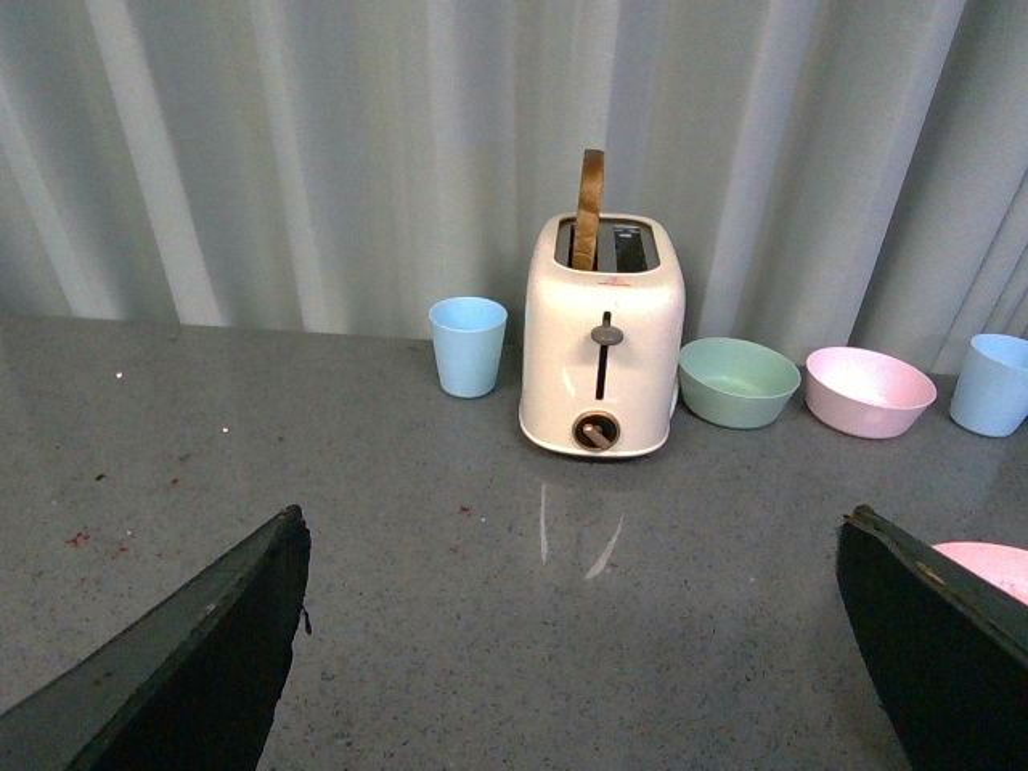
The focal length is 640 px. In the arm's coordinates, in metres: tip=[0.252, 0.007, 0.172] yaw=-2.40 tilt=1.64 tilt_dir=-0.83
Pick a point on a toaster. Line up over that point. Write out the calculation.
Toaster: at (601, 325)
Going straight down, the gripper lands: below the image
Gap right in the image ≈ 0.063 m
Gap up in the image ≈ 0.381 m
Image right, in the arm's axes = (cos(yaw), sin(yaw)) = (cos(-2.40), sin(-2.40)) = (-0.737, -0.675)
Image up, in the arm's axes = (-sin(yaw), cos(yaw)) = (0.675, -0.737)
Move = gap right × image right + gap up × image up = 0.063 × (-0.737, -0.675) + 0.381 × (0.675, -0.737) = (0.211, -0.323) m
Target = tip + move = (0.252, 0.007) + (0.211, -0.323) = (0.463, -0.316) m
Distance to move = √(0.211² + (-0.323)²) = 0.386 m
Already lined up (within 0.02 m)? 0.386 ≥ 0.02, so no
